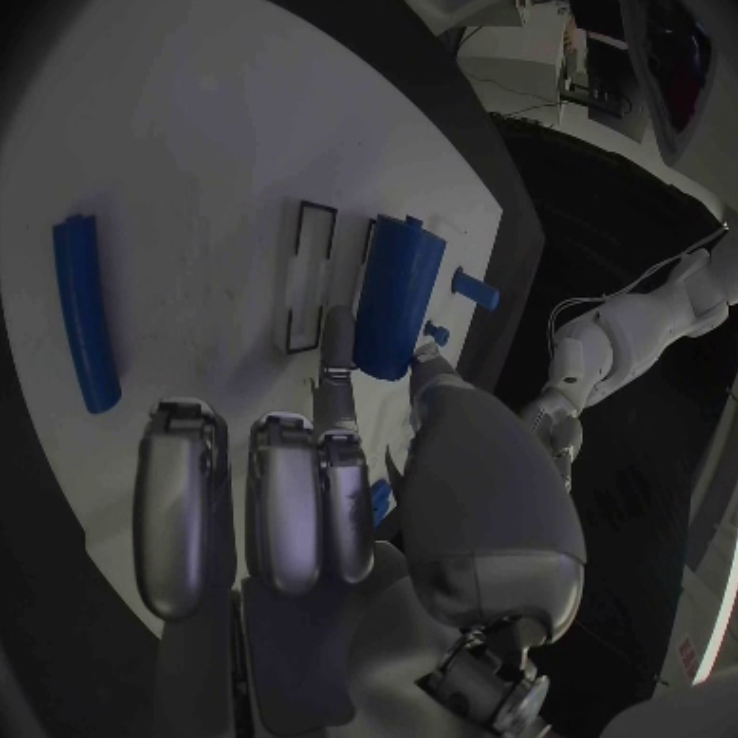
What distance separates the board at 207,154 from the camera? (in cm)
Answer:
7.1 cm.
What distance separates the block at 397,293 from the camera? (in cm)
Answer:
11.1 cm.
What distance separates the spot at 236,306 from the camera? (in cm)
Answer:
10.3 cm.
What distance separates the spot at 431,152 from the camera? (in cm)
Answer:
15.3 cm.
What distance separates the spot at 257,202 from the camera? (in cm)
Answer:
9.3 cm.
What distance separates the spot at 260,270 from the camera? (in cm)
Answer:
10.6 cm.
